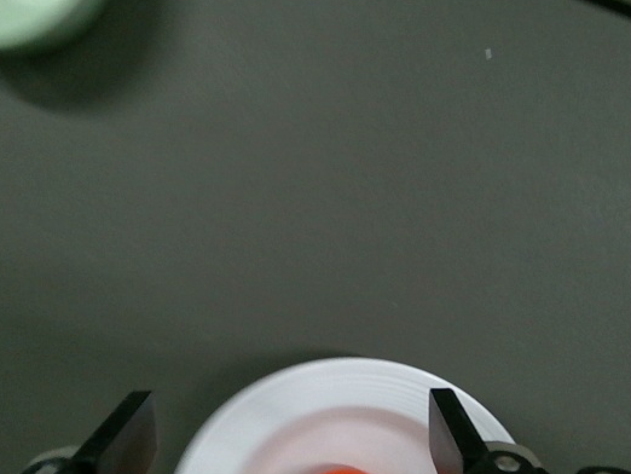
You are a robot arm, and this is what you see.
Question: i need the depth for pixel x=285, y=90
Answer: 11.7 inches

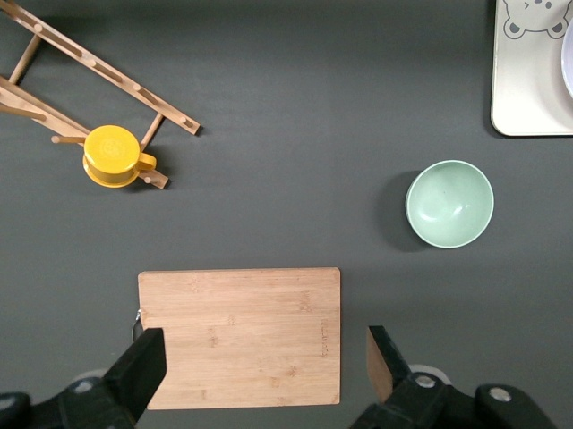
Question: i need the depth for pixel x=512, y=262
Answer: 23.5 inches

